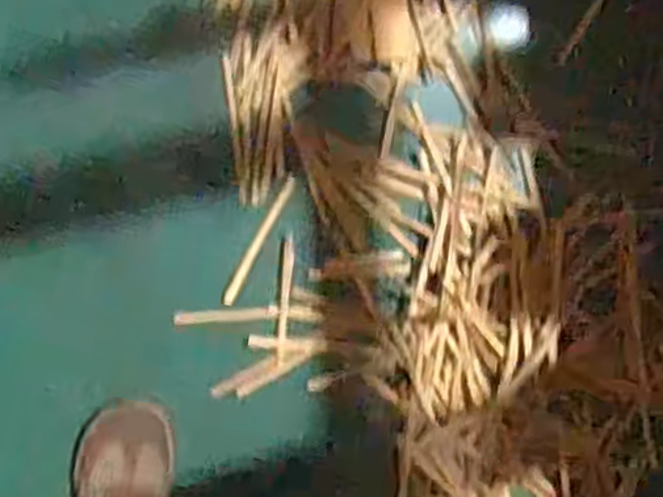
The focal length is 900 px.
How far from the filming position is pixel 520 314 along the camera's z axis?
957mm

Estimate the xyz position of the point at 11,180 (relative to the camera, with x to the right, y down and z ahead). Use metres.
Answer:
(-0.332, -0.071, 0.925)

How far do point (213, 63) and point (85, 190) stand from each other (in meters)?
0.19

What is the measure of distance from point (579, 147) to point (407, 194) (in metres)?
0.20

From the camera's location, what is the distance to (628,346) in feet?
3.20

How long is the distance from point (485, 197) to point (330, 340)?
8.78 inches

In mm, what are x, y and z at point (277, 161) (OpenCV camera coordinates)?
(-57, -91, 939)

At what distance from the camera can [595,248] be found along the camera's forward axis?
3.190 feet

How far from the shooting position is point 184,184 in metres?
0.95

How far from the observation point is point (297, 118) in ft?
3.06

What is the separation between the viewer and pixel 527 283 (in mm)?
962

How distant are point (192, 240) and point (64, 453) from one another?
255 mm

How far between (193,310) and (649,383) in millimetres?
497

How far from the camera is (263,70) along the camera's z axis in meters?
0.93

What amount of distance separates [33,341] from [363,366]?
0.35 m

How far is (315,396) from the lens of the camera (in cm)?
96.4

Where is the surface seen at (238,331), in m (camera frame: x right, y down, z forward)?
(-0.099, 0.087, 0.952)

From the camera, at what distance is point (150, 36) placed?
923 mm
